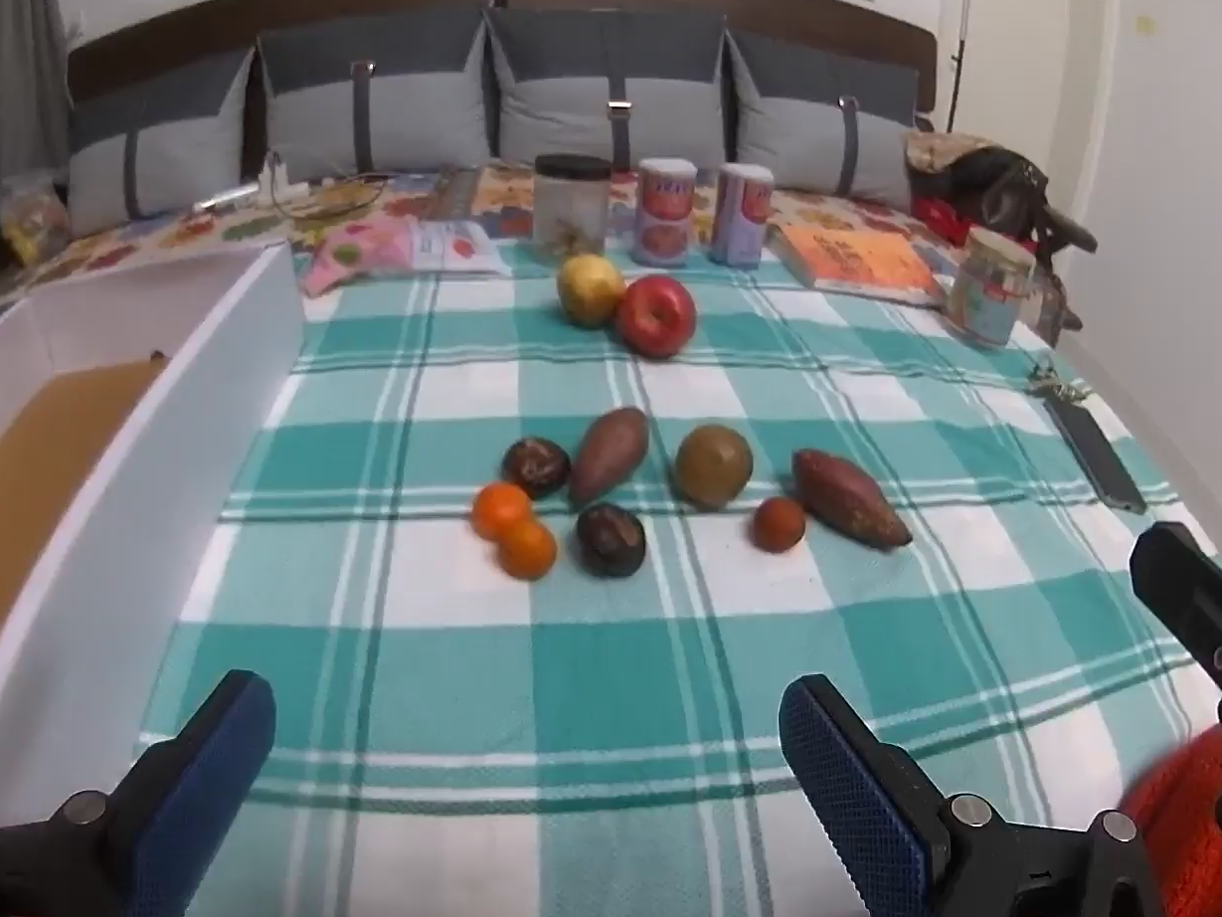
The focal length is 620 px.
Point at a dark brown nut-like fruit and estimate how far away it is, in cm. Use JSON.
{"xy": [611, 537], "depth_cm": 31.6}
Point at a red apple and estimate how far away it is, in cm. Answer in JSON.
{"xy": [655, 317], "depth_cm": 47.6}
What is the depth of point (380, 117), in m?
1.177
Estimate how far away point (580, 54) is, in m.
1.140
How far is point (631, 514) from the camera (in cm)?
33.5
